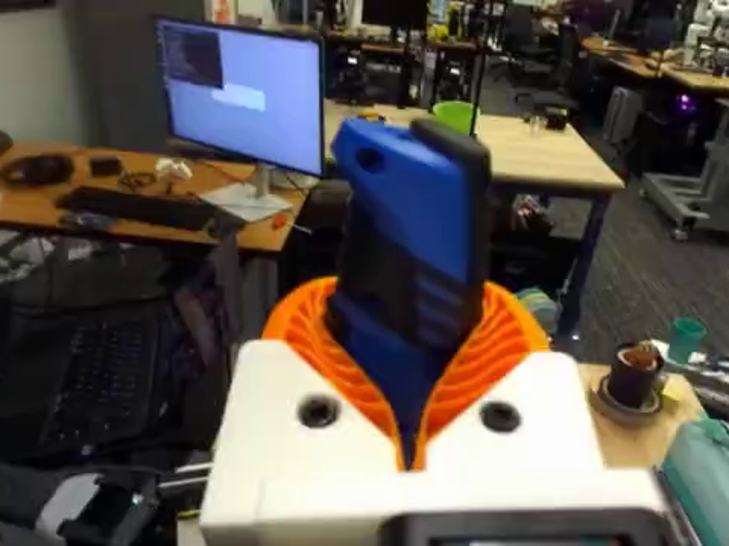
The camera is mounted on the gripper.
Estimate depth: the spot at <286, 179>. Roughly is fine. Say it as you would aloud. Two hundred twenty-one centimetres
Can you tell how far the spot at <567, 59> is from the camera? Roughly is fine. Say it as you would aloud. Six hundred seventy-four centimetres
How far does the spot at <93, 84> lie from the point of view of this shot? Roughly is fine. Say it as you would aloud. Four hundred eighteen centimetres
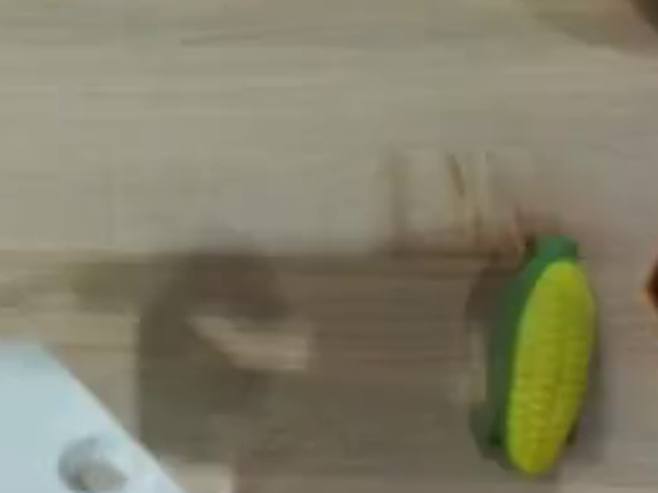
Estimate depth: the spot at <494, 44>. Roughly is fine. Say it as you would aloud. Forty-two centimetres
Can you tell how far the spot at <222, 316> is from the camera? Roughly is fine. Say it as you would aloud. Thirty-nine centimetres
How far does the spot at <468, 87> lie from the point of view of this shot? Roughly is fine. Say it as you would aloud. Forty-two centimetres
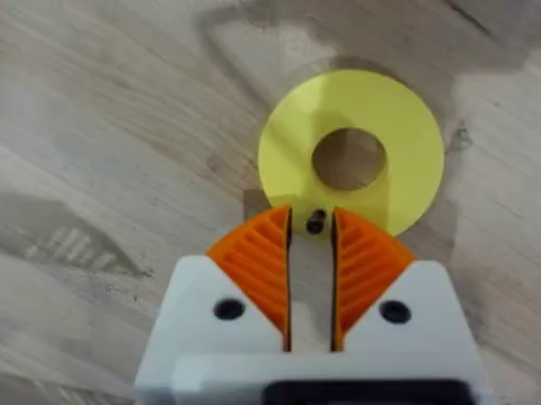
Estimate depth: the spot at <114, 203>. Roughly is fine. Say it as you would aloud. Twenty-four centimetres
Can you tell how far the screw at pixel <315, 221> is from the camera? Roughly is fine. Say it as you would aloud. Twenty centimetres
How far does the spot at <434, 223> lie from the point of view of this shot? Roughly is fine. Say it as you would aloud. Twenty-two centimetres
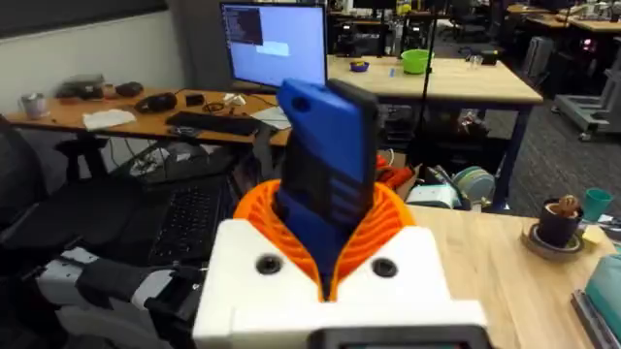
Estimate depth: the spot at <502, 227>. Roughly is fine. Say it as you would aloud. Eighty-eight centimetres
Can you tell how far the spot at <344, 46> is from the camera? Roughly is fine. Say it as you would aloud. Three hundred sixty-three centimetres
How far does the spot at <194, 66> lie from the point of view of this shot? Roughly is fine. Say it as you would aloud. Four hundred forty centimetres
